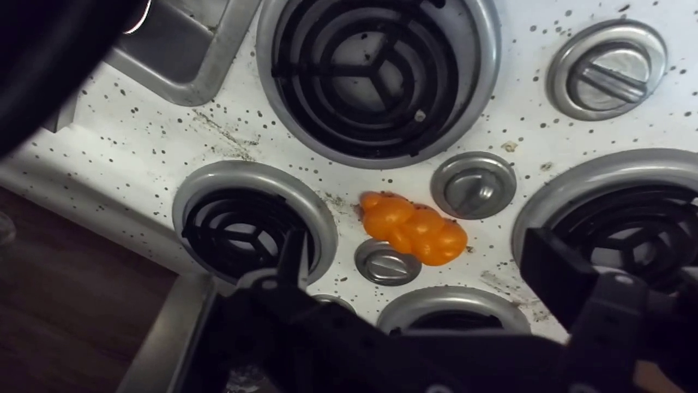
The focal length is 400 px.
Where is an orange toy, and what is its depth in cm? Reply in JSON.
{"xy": [405, 224], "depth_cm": 27.3}
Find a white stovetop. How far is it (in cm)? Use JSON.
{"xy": [102, 171], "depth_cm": 31.5}
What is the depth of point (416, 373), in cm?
7.3
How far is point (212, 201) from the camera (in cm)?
29.5
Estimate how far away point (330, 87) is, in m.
0.226
